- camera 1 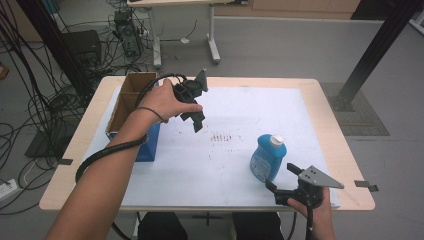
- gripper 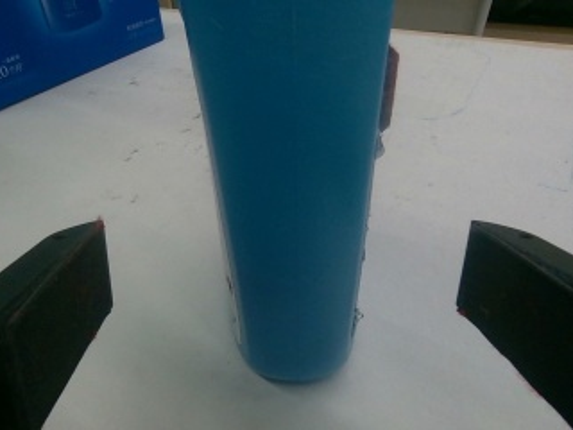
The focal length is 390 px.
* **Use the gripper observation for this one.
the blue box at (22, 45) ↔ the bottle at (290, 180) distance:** 49.6cm.
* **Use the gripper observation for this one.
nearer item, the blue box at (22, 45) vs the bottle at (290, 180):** The bottle.
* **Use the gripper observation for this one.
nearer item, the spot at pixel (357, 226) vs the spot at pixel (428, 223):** The spot at pixel (357, 226).
